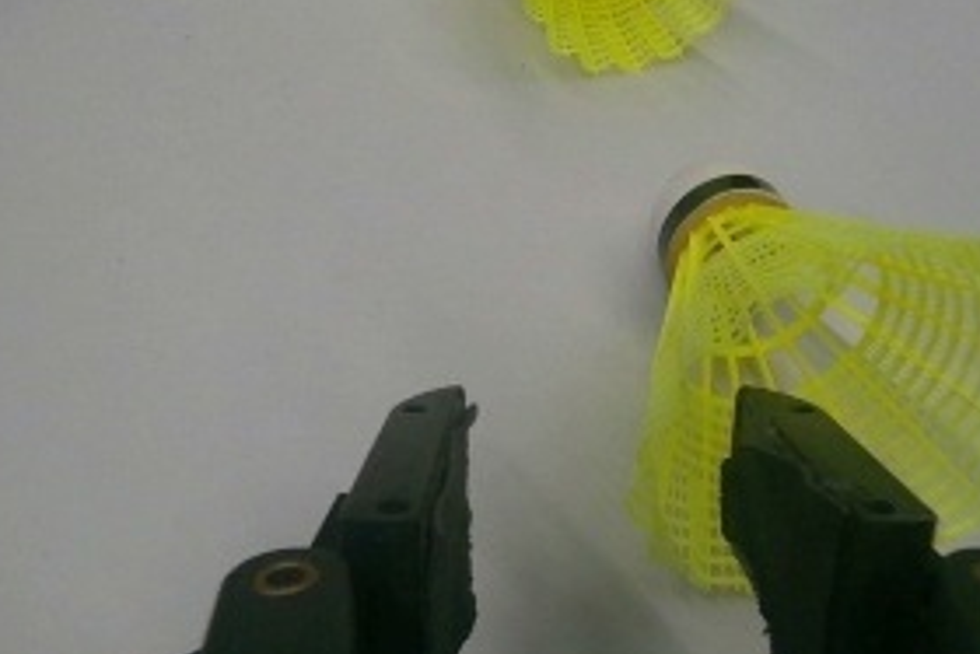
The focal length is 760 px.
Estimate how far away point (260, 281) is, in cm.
15.7
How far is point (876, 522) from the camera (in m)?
0.069
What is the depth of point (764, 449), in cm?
8.7
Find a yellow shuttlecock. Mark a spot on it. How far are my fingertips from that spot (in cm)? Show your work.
Where the fingertips would meet: at (593, 457), depth ≈ 11.2 cm
Yellow shuttlecock: at (621, 22), depth ≈ 20.3 cm
Forward = object depth - fingertip depth = 20.3 - 11.2 = 9.1 cm
Right of the fingertips ≈ 1.5 cm
Down from the fingertips ≈ -11.0 cm
Total distance = √(forward² + right² + down²) = √(9.1² + 1.5² + (-11.0)²) = 14.4 cm
